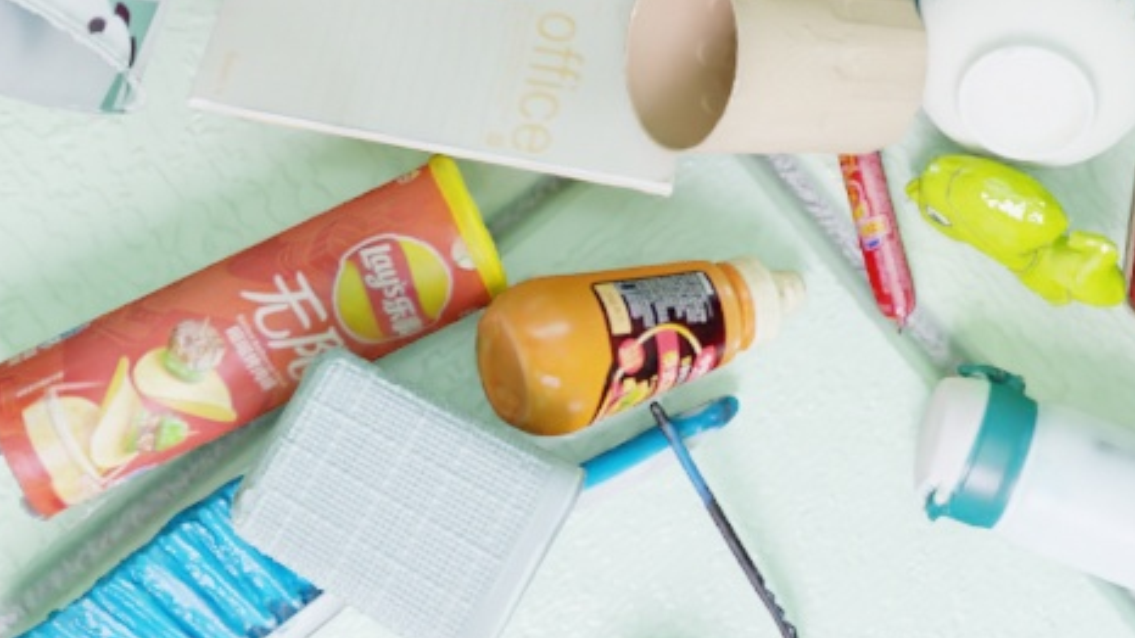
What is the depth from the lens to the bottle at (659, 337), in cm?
95.4
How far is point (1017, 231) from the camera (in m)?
0.968
